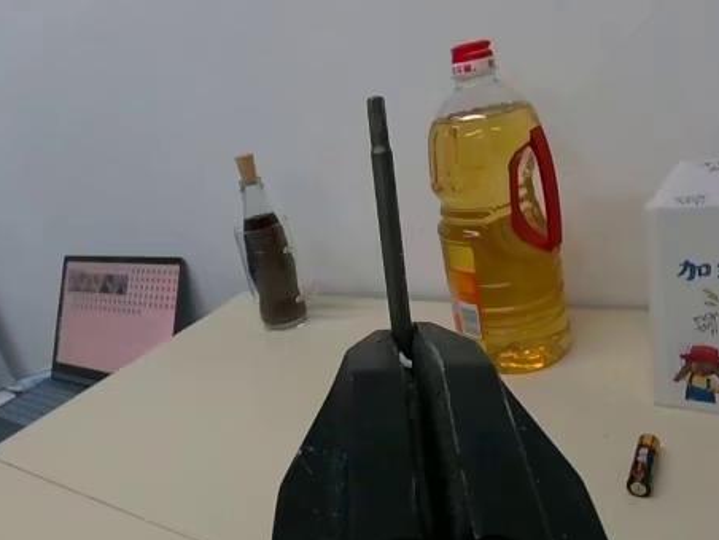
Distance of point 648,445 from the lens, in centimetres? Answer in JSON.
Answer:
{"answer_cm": 40.5}
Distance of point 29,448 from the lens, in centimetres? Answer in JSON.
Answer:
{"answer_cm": 61.1}
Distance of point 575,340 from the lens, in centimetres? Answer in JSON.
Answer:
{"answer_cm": 57.5}
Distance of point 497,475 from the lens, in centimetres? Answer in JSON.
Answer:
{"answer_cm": 6.3}
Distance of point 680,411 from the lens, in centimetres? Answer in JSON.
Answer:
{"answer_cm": 45.2}
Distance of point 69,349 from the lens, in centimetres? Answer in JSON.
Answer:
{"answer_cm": 112.6}
